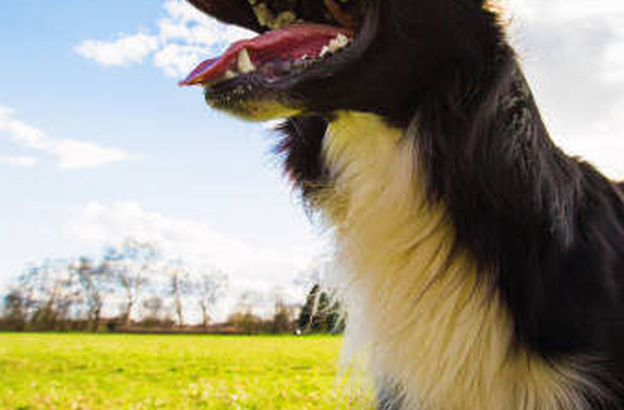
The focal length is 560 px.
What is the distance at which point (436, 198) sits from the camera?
2118 mm

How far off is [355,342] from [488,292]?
0.80 metres

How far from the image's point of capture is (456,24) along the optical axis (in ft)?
7.06

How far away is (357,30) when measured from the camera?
7.40 ft

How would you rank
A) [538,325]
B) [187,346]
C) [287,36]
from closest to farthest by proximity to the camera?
1. [538,325]
2. [287,36]
3. [187,346]

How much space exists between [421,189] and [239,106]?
75 centimetres

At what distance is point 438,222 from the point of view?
7.01 ft

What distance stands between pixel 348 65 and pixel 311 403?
604cm

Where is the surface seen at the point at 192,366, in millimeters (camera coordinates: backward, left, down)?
(-13863, 2625, 3686)

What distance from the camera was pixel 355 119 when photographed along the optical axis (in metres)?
2.27

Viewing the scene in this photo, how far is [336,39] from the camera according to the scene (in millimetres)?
2182

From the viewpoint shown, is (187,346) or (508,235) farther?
(187,346)

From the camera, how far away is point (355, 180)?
234 centimetres

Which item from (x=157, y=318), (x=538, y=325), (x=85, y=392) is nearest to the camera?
(x=538, y=325)

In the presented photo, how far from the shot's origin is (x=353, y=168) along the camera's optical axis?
2.34 metres

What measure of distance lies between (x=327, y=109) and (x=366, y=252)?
2.05 feet

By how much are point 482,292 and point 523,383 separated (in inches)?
13.4

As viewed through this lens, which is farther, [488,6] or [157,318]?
[157,318]

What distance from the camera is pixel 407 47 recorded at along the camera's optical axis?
6.91ft

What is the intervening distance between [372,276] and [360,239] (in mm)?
160

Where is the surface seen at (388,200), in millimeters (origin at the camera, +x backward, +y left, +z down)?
(-2224, -314, -21)

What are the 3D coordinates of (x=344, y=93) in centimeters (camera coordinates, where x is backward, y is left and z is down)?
(-207, -13, -42)

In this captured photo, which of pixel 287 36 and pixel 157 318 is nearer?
pixel 287 36
